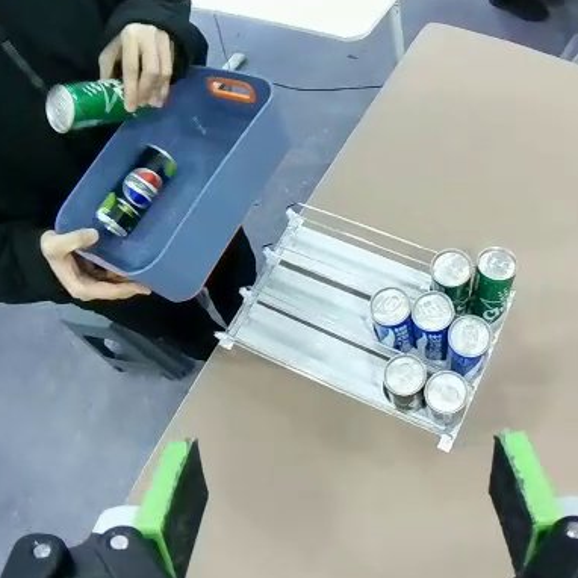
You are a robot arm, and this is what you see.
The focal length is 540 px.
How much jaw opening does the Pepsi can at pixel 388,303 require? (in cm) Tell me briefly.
I'd say 4.6 centimetres.
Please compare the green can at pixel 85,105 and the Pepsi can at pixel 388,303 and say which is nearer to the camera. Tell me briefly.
The green can is nearer the lens.
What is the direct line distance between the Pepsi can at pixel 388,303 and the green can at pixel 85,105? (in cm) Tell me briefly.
Around 42.6 centimetres.
